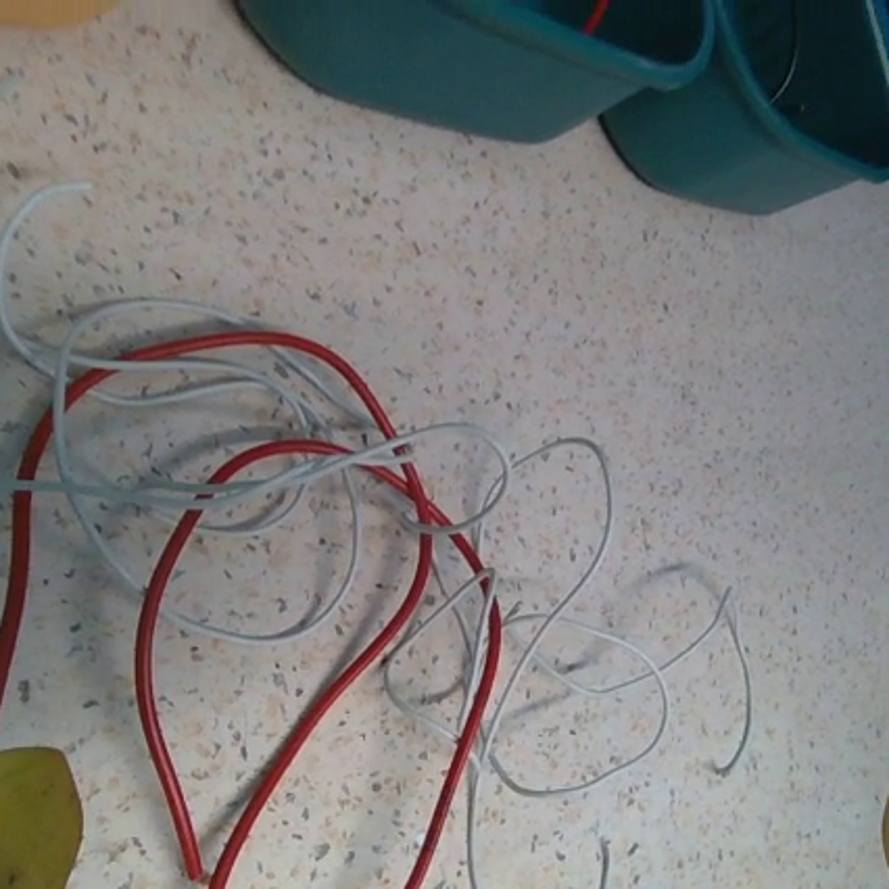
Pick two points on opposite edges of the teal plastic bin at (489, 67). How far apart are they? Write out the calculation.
Actual size ≈ 12.6 cm
Edges: (295, 70), (700, 70)
Size in the image = 700 − 295 = 405 px
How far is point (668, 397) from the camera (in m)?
0.328
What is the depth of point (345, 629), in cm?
20.9
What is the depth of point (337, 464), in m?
0.204
